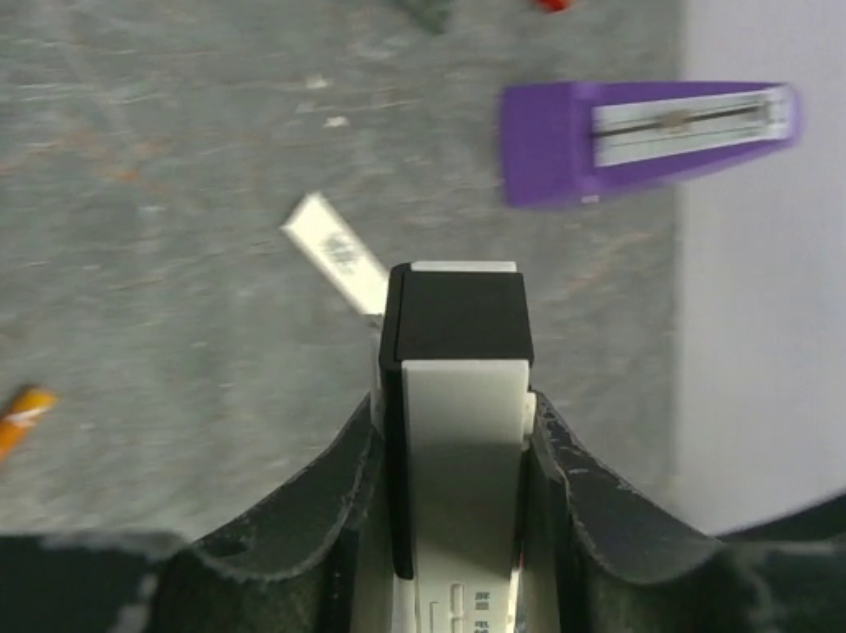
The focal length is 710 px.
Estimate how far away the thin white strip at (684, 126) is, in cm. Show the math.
Actual span ~ 13.0 cm
Edge pixels: (594, 137), (790, 115)
Span in the image = sqrt((790 - 594)**2 + (137 - 115)**2) = 197 px
Depth = focal length * actual span / span in the image = 710 * 13.0 / 197 = 46.9 cm
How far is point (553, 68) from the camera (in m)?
0.602
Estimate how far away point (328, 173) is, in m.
0.416
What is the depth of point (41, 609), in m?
0.032
